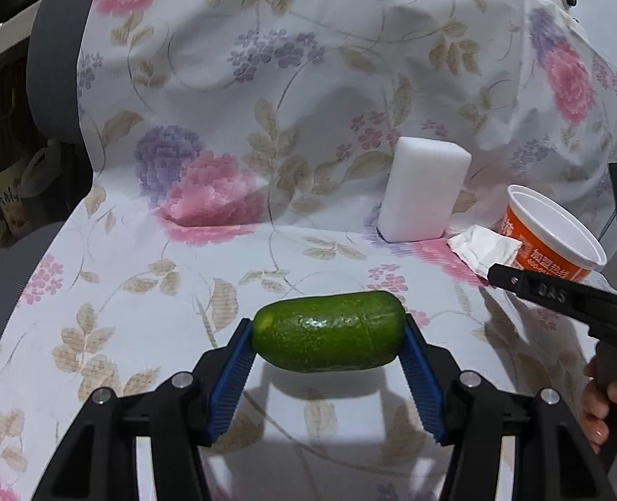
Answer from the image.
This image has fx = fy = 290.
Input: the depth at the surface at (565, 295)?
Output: 10.9 centimetres
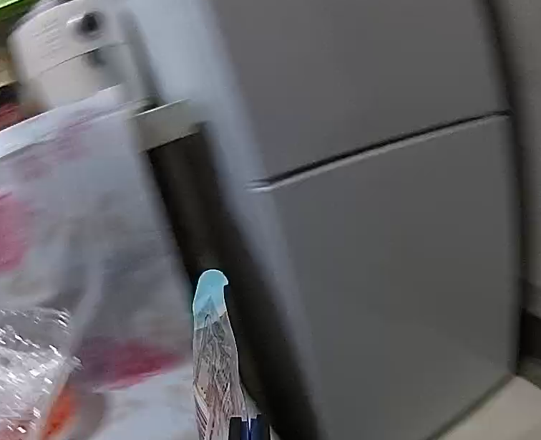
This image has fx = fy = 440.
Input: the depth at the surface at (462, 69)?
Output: 65.9 centimetres
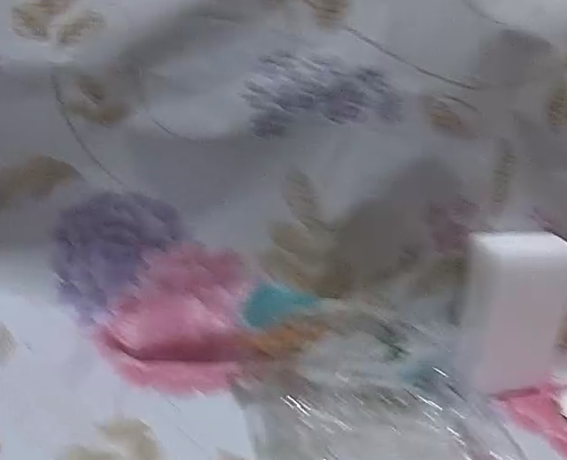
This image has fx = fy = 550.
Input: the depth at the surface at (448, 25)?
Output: 26.4 centimetres
